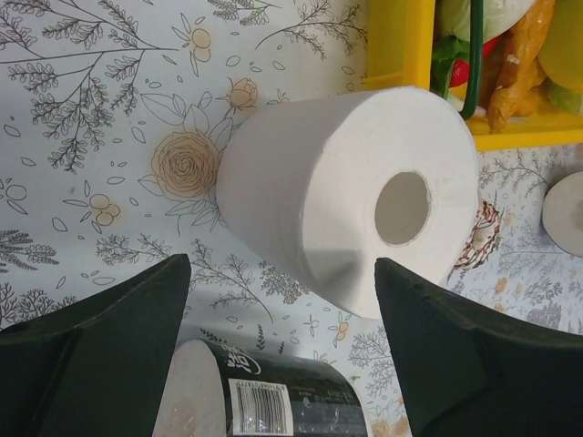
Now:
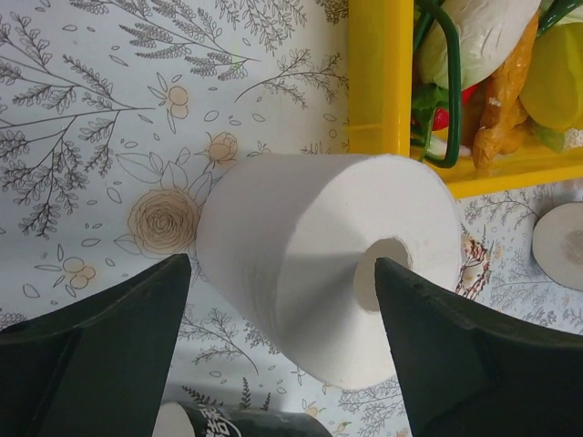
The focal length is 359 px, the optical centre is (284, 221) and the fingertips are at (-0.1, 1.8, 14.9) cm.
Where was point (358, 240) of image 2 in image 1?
[380, 172]
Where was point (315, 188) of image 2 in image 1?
[341, 116]
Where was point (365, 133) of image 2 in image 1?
[383, 84]
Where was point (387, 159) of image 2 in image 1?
[410, 92]
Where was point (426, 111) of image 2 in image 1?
[445, 62]
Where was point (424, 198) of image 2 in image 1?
[445, 135]
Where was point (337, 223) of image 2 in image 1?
[360, 152]
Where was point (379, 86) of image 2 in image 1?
[399, 35]
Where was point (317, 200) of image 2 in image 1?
[342, 128]
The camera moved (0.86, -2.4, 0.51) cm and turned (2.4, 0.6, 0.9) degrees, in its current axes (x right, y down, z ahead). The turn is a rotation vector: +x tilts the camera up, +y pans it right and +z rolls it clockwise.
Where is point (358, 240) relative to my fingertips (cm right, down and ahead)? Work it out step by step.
In image 1: (380, 172)
Lens distortion: small
With the camera's turn undone = (380, 172) rotated by (-2.4, -0.6, -0.9) degrees = (375, 186)
Shift in y = 186 − 240 = -54 px
Pixels from centre = 186 − 221 = -35 px
Depth = (focal length × move down − pixels from centre × move ahead) ÷ shift = (359 × (-2.4) − (-35) × 0.51) ÷ (-54) = (-861.6 − (-17.85)) ÷ (-54) = -843.75 ÷ (-54) = 15.6 cm
Right of the camera = (x − centre x) × depth ÷ focal length = (358 − 284) × 15.6 ÷ 359 = 3.2 cm
Down from the camera = (y − centre y) × depth ÷ focal length = (240 − 221) × 15.6 ÷ 359 = 0.8 cm
From the fingertips = (right, down, depth) − fingertips = (3.2, 0.8, 15.6) − (-0.1, 1.8, 14.9) = (3.3, -1.0, 0.7) cm
Is that point where the fingertips would close? maybe
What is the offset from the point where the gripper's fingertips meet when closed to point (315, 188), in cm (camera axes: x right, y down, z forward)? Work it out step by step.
In image 1: (341, 116)
Lens distortion: small
With the camera's turn undone = (341, 116) rotated by (-2.4, -0.6, -0.9) degrees = (335, 131)
Shift in y = 131 − 188 = -57 px
Pixels from centre = 131 − 221 = -90 px
Depth = (focal length × move down − pixels from centre × move ahead) ÷ shift = (359 × (-2.4) − (-90) × 0.51) ÷ (-57) = (-861.6 − (-45.9)) ÷ (-57) = -815.7 ÷ (-57) = 14.3 cm
Right of the camera = (x − centre x) × depth ÷ focal length = (315 − 284) × 14.3 ÷ 359 = 1.2 cm
Down from the camera = (y − centre y) × depth ÷ focal length = (188 − 221) × 14.3 ÷ 359 = -1.3 cm
From the fingertips = (right, down, depth) − fingertips = (1.2, -1.3, 14.3) − (-0.1, 1.8, 14.9) = (1.3, -3.1, -0.6) cm
Is that point where the fingertips would close? no
